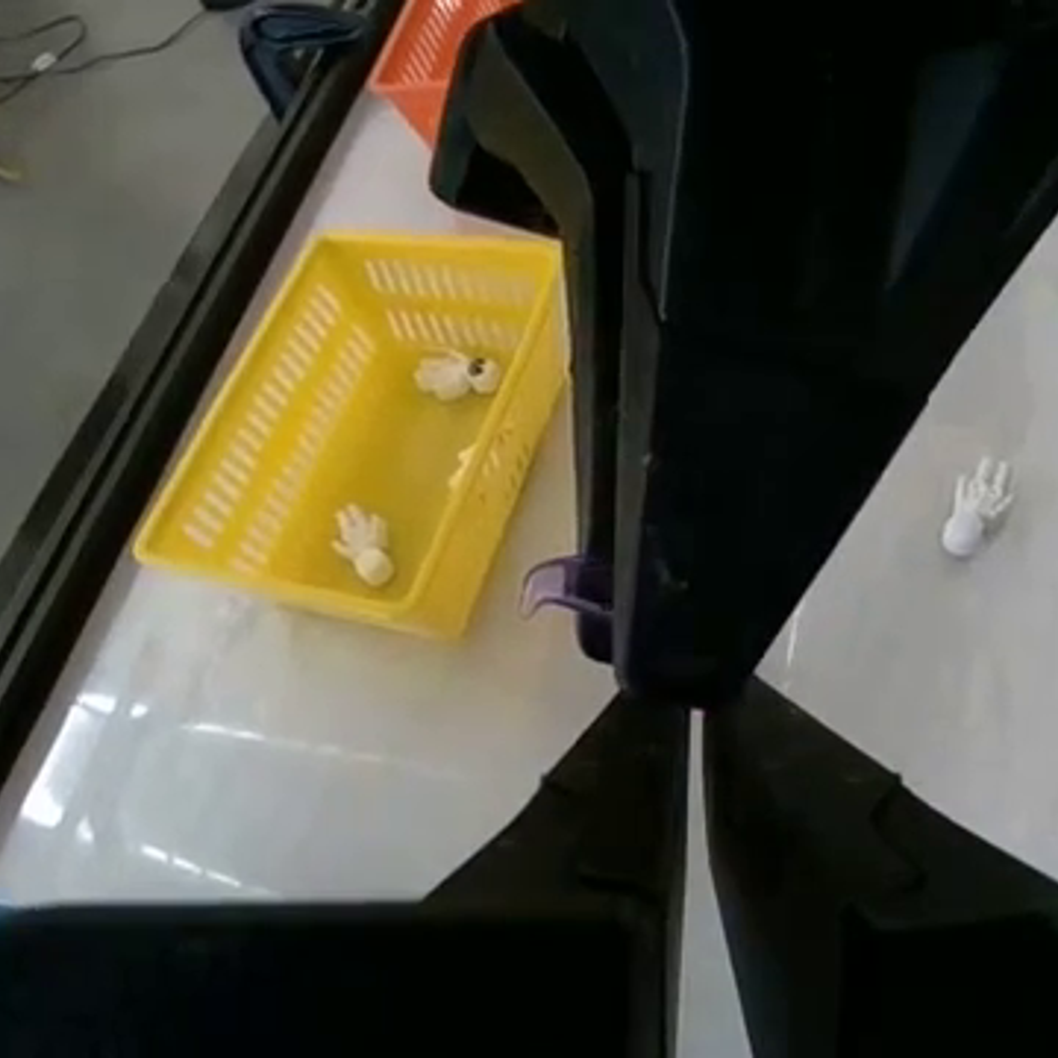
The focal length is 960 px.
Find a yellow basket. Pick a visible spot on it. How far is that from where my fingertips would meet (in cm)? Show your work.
Where the fingertips would meet: at (696, 704), depth ≈ 11.0 cm
Yellow basket: at (321, 436), depth ≈ 38.5 cm
Forward = object depth - fingertip depth = 38.5 - 11.0 = 27.5 cm
Right of the fingertips ≈ -12.6 cm
Down from the fingertips ≈ -6.0 cm
Straight-line distance = √(forward² + right² + down²) = √(27.5² + (-12.6)² + (-6.0)²) = 30.8 cm
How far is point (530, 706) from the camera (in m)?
0.321
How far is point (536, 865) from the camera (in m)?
0.062
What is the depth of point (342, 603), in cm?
29.5
